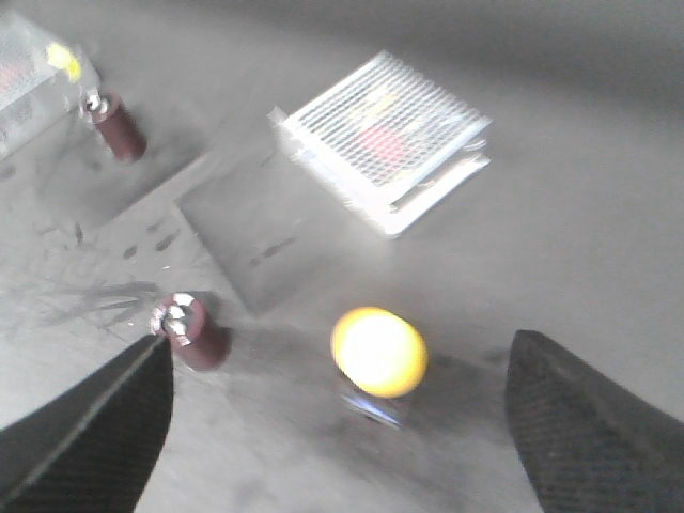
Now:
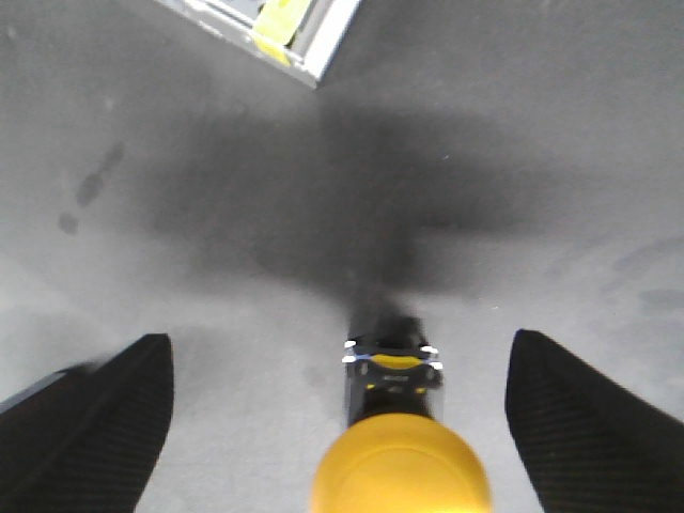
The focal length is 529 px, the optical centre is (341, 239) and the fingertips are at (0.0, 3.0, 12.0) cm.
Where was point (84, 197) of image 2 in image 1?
[268, 253]
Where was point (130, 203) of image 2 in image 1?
[287, 262]
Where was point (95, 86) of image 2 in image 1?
[293, 213]
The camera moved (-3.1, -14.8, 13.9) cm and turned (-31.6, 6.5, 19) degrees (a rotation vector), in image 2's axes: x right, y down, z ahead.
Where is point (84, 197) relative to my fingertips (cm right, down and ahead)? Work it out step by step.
Match in image 1: (268, 253)
Lens distortion: small
With the camera's turn undone = (268, 253) rotated by (31.6, -6.5, -19) degrees = (146, -24)
Shift in y = -24 - 197 = -221 px
Pixels from centre = -24 - 239 = -263 px
Depth = (focal length × move down - pixels from centre × move ahead) / shift = (529 × (-14.8) - (-263) × 13.9) / (-221) = (-7829.2 - (-3655.7)) / (-221) = -4173.5 / (-221) = 18.9 cm
Right of the camera = (x - centre x) × depth / focal length = (84 - 341) × 18.9 / 529 = -9.2 cm
Down from the camera = (y - centre y) × depth / focal length = (197 - 239) × 18.9 / 529 = -1.5 cm
From the fingertips = (right, down, depth) - fingertips = (-9.2, -1.5, 18.9) - (0.0, 3.0, 12.0) = (-9.2, -4.5, 6.9) cm
Would closing now pinch that exact spot? no
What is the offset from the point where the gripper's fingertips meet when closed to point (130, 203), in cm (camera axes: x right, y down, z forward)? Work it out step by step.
Match in image 1: (287, 262)
Lens distortion: small
With the camera's turn undone = (287, 262) rotated by (31.6, -6.5, -19) degrees = (172, -20)
Shift in y = -20 - 203 = -223 px
Pixels from centre = -20 - 239 = -259 px
Depth = (focal length × move down - pixels from centre × move ahead) / shift = (529 × (-14.8) - (-259) × 13.9) / (-223) = (-7829.2 - (-3600.1)) / (-223) = -4229.1 / (-223) = 19.0 cm
Right of the camera = (x - centre x) × depth / focal length = (130 - 341) × 19.0 / 529 = -7.6 cm
Down from the camera = (y - centre y) × depth / focal length = (203 - 239) × 19.0 / 529 = -1.3 cm
From the fingertips = (right, down, depth) - fingertips = (-7.6, -1.3, 19.0) - (0.0, 3.0, 12.0) = (-7.6, -4.3, 7.0) cm
Would closing now pinch that exact spot? no
